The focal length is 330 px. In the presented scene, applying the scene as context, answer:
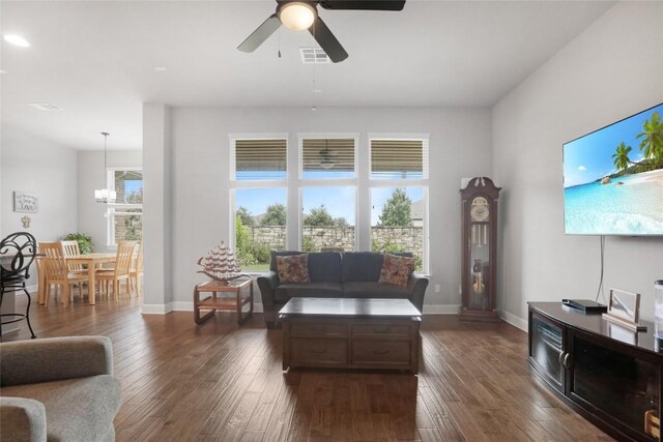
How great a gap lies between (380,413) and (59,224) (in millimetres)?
8059

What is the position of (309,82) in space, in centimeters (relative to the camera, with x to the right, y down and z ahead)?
(-28, -177, 423)

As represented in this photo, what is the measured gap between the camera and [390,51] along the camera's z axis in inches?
137

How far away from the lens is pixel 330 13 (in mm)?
2877

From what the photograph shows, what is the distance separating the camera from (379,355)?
2.82 metres

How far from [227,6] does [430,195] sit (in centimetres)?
358

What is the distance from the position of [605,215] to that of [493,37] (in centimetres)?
194

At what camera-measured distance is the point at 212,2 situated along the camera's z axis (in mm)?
2764

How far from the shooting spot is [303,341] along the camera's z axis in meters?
2.88

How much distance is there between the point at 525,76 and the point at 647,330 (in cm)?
313

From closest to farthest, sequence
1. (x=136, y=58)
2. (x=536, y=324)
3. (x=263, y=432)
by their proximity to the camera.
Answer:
(x=263, y=432) → (x=536, y=324) → (x=136, y=58)

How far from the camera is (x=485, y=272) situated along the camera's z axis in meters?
4.51

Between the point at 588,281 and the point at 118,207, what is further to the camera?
the point at 118,207

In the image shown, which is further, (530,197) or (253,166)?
(253,166)

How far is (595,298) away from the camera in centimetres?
296

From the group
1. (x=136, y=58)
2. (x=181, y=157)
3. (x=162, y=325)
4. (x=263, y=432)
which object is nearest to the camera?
(x=263, y=432)

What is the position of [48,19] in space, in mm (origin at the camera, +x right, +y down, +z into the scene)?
(-2532, -1806, 2967)

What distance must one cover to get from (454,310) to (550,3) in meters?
3.82

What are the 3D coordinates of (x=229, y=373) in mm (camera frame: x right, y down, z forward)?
(-877, 1308, 2852)

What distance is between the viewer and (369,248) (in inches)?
199

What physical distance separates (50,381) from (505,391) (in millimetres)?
2863

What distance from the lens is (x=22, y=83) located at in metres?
4.27

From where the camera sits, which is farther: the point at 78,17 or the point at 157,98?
the point at 157,98
